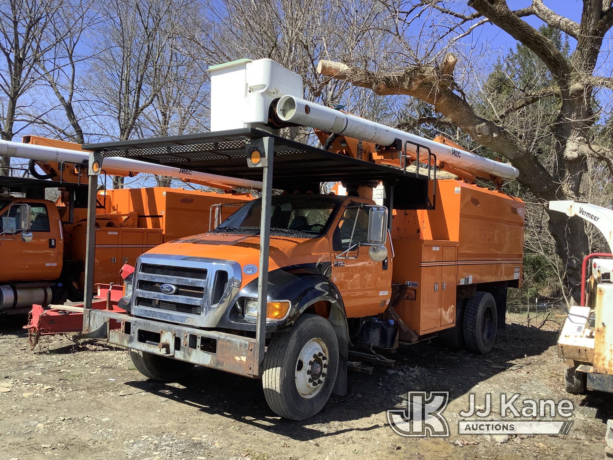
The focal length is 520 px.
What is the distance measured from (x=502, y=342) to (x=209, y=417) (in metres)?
6.74

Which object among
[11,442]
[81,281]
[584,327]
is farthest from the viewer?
[81,281]

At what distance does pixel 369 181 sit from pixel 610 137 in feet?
21.1

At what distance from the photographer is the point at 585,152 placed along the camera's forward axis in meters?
9.93

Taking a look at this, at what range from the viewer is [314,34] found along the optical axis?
41.9 feet

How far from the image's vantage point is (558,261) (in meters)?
13.3

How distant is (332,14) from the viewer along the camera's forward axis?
12.7m

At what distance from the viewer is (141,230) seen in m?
10.6

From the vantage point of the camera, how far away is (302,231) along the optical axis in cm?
587

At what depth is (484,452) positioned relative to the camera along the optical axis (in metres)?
4.71

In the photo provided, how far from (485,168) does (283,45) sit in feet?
21.6

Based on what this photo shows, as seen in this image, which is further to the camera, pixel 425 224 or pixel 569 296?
pixel 569 296

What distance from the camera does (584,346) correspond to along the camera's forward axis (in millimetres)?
5246

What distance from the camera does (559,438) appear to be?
5.08m

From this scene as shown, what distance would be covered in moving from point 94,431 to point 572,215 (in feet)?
18.7

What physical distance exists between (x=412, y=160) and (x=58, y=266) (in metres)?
6.59

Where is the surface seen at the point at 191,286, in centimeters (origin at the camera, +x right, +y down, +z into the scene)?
(-110, 54, 495)

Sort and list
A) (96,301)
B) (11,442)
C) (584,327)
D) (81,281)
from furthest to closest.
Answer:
1. (81,281)
2. (96,301)
3. (584,327)
4. (11,442)

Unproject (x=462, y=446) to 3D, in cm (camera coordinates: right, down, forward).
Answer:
(146, 202, 482)

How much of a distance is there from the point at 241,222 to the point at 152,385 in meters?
2.21

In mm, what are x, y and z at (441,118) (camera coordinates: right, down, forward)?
(3326, -2750, 12750)

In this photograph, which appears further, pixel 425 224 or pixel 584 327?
pixel 425 224

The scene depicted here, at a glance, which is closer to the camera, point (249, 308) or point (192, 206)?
point (249, 308)
